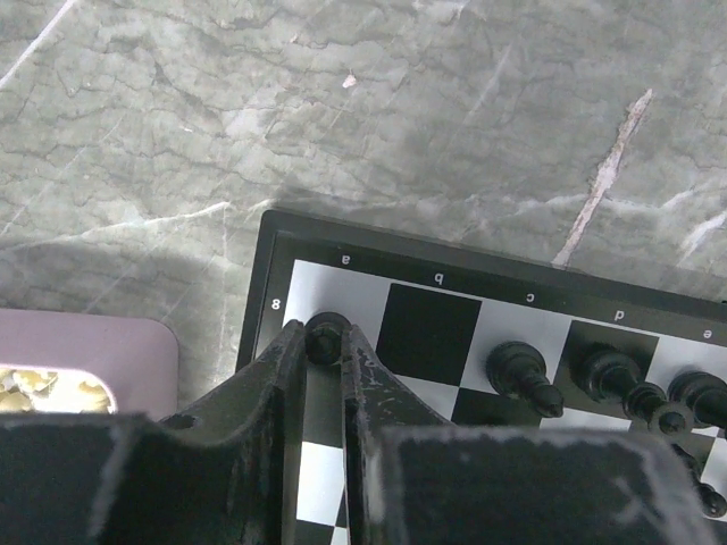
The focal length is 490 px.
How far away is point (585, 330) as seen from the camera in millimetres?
170

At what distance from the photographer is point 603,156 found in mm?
176

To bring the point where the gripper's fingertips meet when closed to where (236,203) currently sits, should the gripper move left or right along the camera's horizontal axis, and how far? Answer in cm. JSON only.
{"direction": "left", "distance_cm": 3.4}

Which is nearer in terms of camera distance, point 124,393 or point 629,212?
point 124,393

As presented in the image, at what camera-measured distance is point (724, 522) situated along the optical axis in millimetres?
185

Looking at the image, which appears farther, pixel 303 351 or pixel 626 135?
pixel 626 135

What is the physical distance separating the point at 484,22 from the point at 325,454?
161 millimetres

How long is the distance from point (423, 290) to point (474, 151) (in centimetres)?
5.3

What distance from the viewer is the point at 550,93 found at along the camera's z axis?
17.2 cm

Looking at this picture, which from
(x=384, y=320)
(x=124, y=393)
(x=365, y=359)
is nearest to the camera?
(x=365, y=359)

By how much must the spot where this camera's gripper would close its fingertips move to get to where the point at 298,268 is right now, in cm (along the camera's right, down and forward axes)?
(-1.1, -2.0, 1.5)

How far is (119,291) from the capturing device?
18.0 centimetres

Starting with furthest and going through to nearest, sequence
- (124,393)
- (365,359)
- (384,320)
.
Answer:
(384,320) > (124,393) > (365,359)

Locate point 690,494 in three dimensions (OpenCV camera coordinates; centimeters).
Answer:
(2.2, 1.5, 3.3)

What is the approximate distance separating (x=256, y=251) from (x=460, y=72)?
0.306 feet

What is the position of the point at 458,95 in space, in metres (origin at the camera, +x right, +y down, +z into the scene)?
(0.033, -0.061, 0.172)

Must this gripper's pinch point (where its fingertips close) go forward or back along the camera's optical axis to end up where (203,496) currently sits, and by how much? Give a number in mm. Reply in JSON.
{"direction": "back", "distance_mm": 100}

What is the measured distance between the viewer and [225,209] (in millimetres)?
176

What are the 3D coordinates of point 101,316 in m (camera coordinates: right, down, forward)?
(-0.097, 0.016, 0.177)

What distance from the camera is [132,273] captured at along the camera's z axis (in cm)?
17.9

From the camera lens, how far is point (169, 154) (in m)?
0.172

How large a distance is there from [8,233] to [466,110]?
172mm

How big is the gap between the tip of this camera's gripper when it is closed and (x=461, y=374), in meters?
0.053

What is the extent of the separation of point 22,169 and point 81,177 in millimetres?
22

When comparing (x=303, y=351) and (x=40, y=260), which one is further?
(x=40, y=260)

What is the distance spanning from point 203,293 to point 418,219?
84mm

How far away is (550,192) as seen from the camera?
0.178 m
